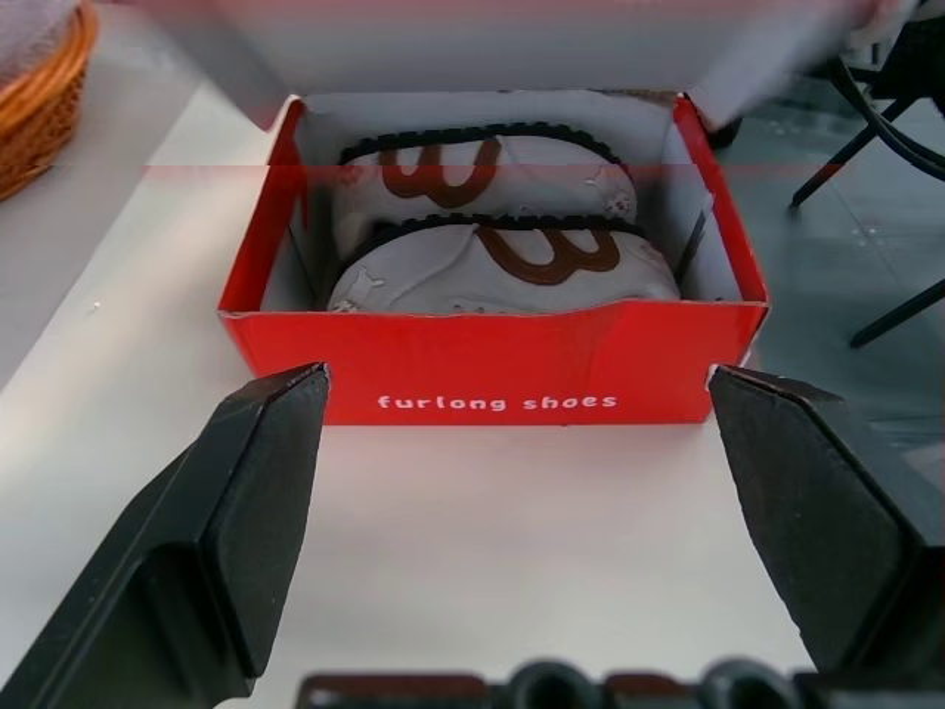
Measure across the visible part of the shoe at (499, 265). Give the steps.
True span: about 13.7 cm
Edge pixels: (349, 265), (666, 265)
Apparent span = 666 - 349 = 317 px
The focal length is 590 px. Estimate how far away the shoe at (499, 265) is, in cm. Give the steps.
Distance from the camera = focal length * true span / apparent span = 590 * 13.7 / 317 = 25.5 cm
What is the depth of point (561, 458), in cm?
22.5
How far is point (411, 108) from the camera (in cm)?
28.1
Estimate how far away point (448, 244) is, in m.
0.250
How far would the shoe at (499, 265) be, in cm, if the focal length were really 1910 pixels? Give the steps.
Distance from the camera = focal length * true span / apparent span = 1910 * 13.7 / 317 = 82.5 cm
